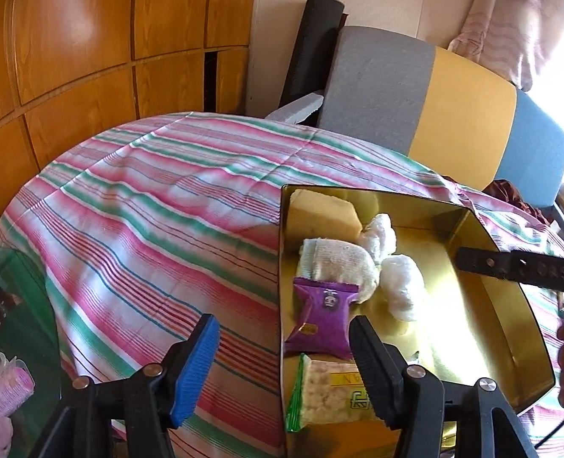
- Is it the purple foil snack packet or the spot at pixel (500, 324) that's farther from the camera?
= spot at pixel (500, 324)
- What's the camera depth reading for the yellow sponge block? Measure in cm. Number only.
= 26.3
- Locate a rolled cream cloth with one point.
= (338, 265)
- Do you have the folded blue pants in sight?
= no
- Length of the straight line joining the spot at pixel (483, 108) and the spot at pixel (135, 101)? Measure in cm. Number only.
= 122.5
